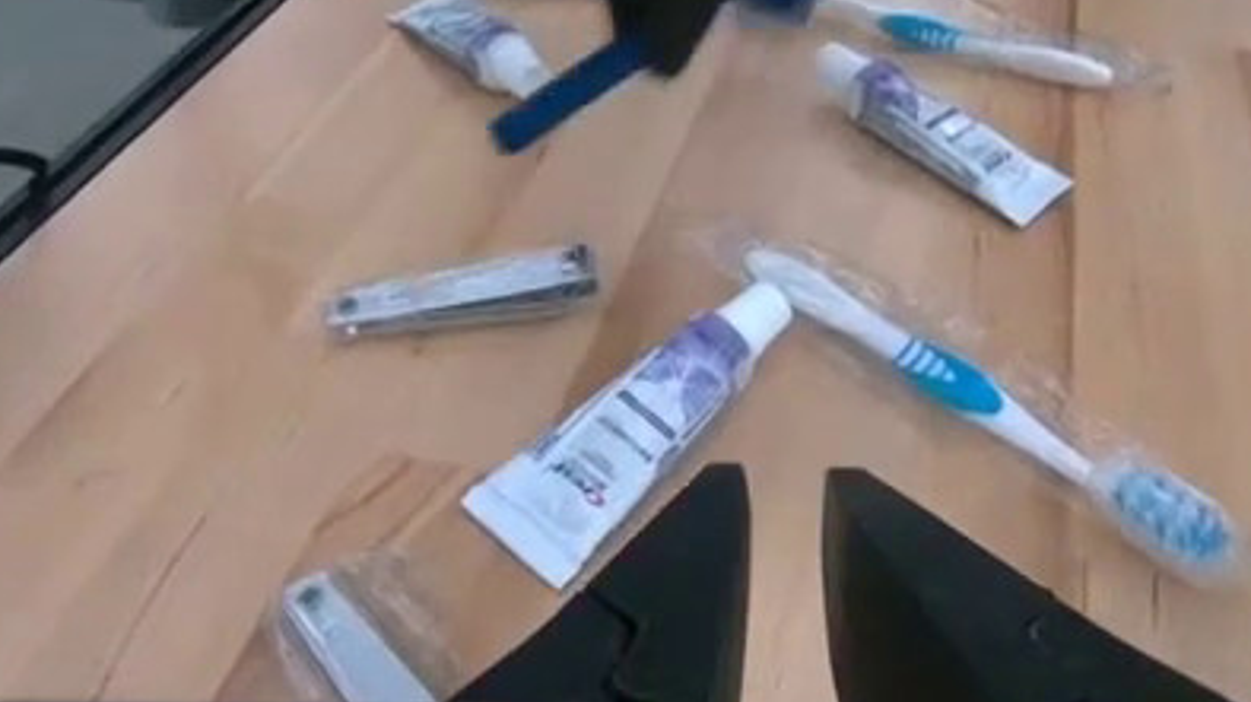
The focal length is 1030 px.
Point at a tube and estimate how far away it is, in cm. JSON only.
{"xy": [563, 493], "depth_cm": 25.9}
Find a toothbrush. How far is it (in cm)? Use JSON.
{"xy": [1154, 506], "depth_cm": 24.5}
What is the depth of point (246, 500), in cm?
26.5
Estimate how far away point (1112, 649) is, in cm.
6.7
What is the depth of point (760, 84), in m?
0.402
